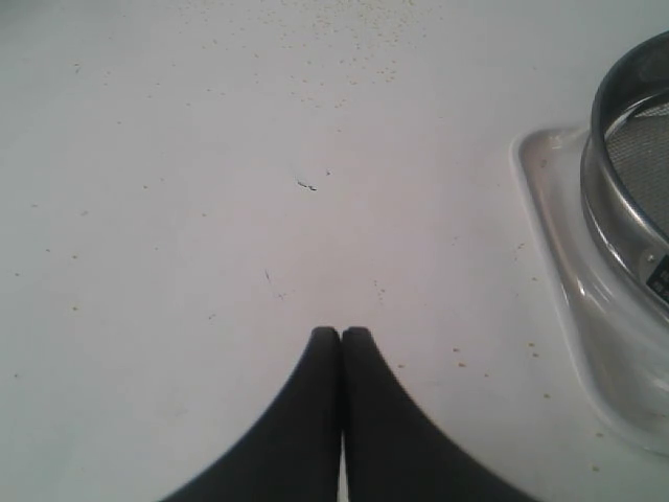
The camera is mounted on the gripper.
For horizontal centring in the image, the sieve near (627, 198) has to move to the left.
To get the sieve near (627, 198) to the position of the tray near (553, 241), move it in camera terms 8 mm left, 19 mm down and 53 mm forward.
